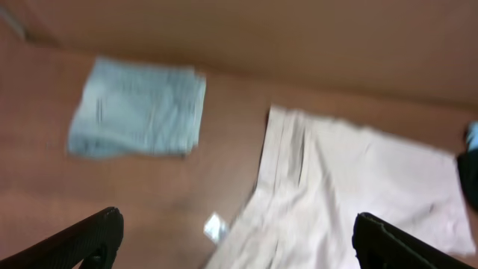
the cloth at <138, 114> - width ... 0.268 m.
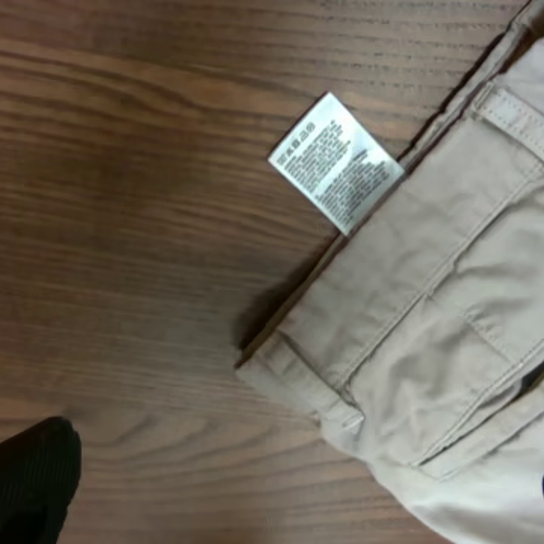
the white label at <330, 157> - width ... 0.047 m.
